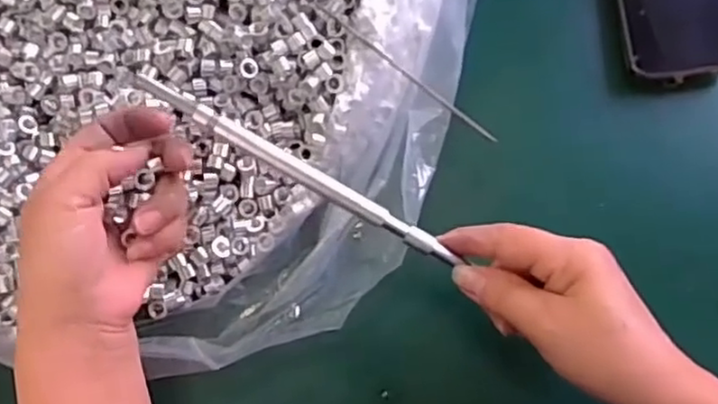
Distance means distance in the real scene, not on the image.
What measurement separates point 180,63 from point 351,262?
0.170m

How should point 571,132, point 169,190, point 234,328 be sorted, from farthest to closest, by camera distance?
point 571,132 > point 234,328 > point 169,190

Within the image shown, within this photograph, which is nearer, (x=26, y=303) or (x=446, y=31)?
(x=26, y=303)

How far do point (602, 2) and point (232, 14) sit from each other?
25.5 centimetres

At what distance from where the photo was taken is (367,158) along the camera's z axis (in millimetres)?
439

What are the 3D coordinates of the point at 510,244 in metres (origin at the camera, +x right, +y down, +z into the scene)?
(0.081, 0.023, 0.368)

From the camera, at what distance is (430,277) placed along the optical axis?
44.7 centimetres

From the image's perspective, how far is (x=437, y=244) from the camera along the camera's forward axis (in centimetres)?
38.4

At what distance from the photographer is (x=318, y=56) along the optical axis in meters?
0.430

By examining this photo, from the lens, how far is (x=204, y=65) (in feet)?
1.435

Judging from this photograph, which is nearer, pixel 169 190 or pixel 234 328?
pixel 169 190

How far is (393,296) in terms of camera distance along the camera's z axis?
452 millimetres

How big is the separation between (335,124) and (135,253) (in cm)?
14.5

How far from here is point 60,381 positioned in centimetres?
33.6

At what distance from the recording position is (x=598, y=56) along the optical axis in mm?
483

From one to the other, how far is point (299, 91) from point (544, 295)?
19.8 cm

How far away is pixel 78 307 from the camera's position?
0.336m

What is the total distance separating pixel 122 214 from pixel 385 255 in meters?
0.164

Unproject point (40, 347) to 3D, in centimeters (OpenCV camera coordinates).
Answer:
(-16.2, 7.4, 33.4)

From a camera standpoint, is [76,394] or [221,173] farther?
[221,173]

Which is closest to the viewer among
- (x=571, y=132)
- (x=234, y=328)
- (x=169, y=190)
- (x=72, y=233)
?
(x=72, y=233)

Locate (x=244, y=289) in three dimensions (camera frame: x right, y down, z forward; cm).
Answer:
(-7.6, 5.8, 44.5)

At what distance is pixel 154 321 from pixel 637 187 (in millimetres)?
337
